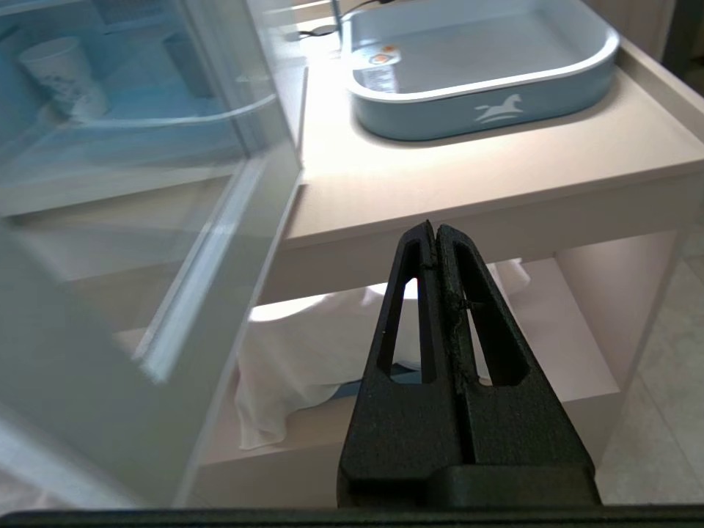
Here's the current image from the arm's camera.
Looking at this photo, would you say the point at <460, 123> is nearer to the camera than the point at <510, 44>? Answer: Yes
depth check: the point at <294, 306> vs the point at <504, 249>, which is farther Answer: the point at <294, 306>
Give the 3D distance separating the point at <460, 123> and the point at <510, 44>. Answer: My estimate is 10.0in.
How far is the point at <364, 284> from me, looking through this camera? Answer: Roughly 21.7in.
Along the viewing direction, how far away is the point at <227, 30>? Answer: It's roughly 16.6in from the lens.
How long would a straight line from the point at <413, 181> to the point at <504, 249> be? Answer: It comes to 5.0in.
